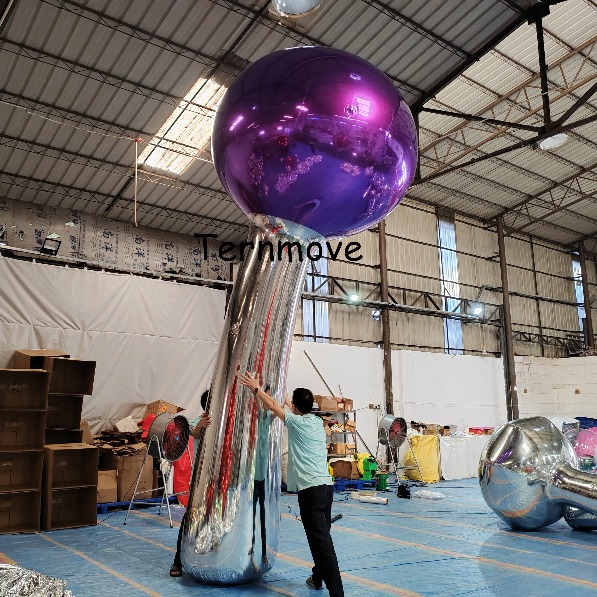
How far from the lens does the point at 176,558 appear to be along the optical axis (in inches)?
172

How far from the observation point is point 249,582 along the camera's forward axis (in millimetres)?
4027

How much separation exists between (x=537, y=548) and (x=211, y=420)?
4.09 meters

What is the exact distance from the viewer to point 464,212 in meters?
19.5

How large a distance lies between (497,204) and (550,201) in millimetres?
1920

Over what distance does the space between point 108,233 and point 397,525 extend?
32.9ft

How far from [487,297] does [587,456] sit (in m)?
13.0

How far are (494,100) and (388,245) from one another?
17.2 ft

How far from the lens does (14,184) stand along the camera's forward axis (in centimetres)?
1193

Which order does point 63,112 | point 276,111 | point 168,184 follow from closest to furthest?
point 276,111 → point 63,112 → point 168,184

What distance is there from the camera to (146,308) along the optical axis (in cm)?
1180

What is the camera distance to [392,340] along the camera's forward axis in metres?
16.5

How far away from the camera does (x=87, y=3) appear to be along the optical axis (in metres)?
8.59

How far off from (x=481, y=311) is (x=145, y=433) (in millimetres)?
13095

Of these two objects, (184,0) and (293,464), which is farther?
(184,0)

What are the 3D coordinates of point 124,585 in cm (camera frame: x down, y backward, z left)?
(227, -427, 138)

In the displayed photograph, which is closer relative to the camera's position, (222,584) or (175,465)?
(222,584)

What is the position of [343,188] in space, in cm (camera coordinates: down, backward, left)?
(-55, -269, -23)

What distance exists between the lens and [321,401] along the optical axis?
12883 mm

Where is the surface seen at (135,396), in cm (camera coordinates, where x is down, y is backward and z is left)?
(203, -1116, 338)

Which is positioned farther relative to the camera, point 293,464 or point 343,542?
point 343,542

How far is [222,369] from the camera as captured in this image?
3.43 metres

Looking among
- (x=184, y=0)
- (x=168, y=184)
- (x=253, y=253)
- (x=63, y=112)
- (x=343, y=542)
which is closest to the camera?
(x=253, y=253)
